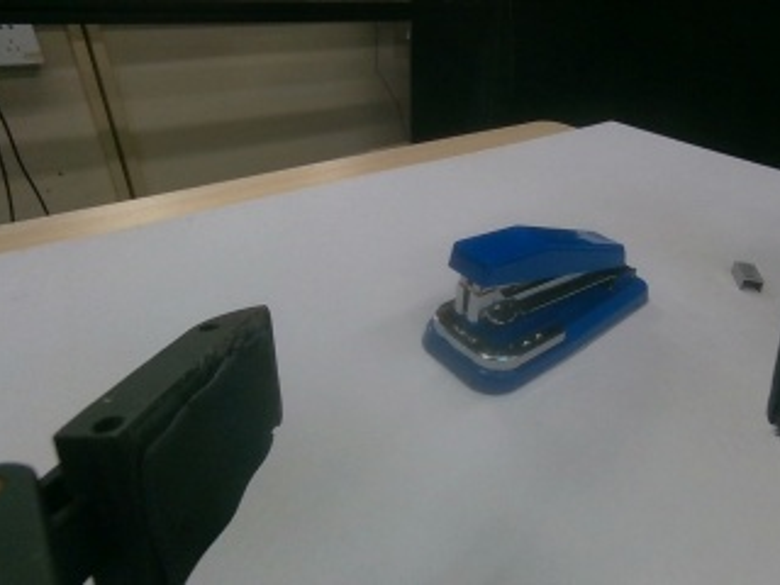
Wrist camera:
Seen by the camera, which item is not farther left, the blue stapler or the small grey block @ (x=747, y=274)?
=> the small grey block
When the small grey block @ (x=747, y=274) is spotted before the blue stapler during a straight side-to-side glance across the photo, toward which side, right or left, is the glance moving?
=> left
